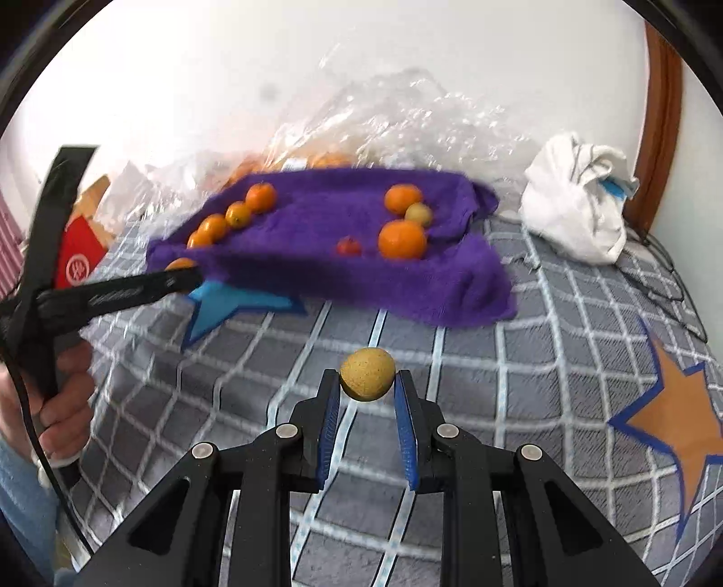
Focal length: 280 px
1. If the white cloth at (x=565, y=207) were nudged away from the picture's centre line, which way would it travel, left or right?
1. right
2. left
1.
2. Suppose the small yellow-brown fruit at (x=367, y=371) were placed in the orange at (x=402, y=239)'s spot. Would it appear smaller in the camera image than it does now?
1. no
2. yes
2.
